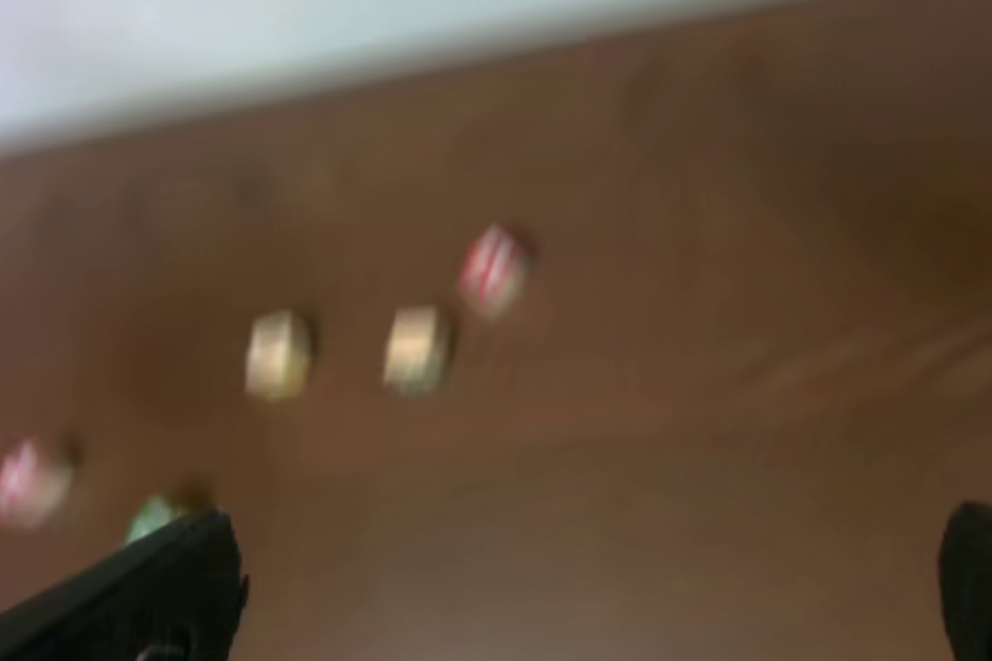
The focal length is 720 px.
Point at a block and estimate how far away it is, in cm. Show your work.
Location: (278, 356)
Endpoints: (247, 356), (311, 356)
Size in pixels = 311 - 247 = 64 px
Real size ~ 4.3 cm
Depth = focal length * real size / size in pixels = 720 * 4.3 / 64 = 48.4 cm
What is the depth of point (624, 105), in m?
0.561
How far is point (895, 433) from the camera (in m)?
0.431
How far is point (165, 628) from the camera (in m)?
0.081
